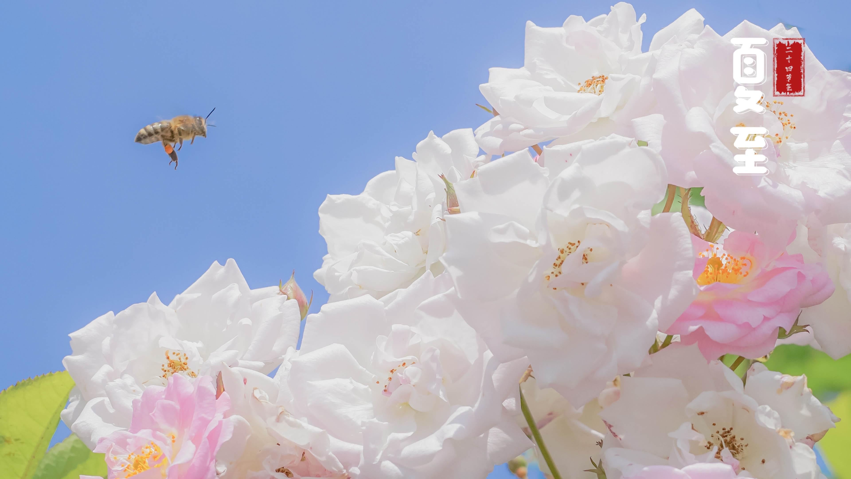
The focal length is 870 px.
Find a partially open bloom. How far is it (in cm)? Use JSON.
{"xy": [570, 263], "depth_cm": 15.0}
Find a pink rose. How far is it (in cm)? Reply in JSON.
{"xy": [746, 296], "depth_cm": 16.3}
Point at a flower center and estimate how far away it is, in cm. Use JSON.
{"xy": [144, 459], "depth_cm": 16.8}
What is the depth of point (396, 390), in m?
0.165
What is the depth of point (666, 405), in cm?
16.5
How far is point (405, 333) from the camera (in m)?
0.166
